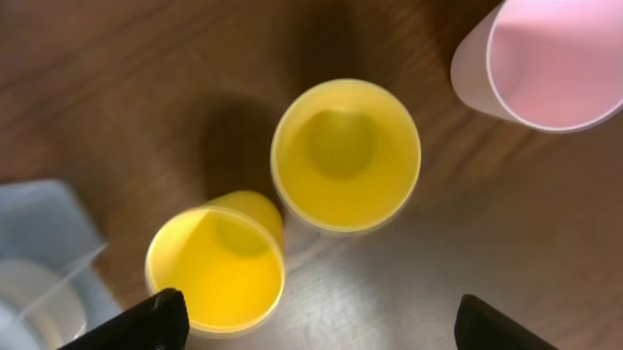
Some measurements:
Input: Side offset from my fingertips to the pink cup near <563, 58>? Tell me briefly.
Output: 0.145 meters right, approximately.
Input: The pink cup near <563, 58> — how far ahead of the fingertips along the approach axis? Answer in a sentence.
Output: The pink cup near <563, 58> is 0.149 meters ahead.
Input: Quick one: in the hand's frame, is the pink cup near <563, 58> up or down from the tool line, and how far? Tell me briefly.
Output: Approximately 0.058 meters up.
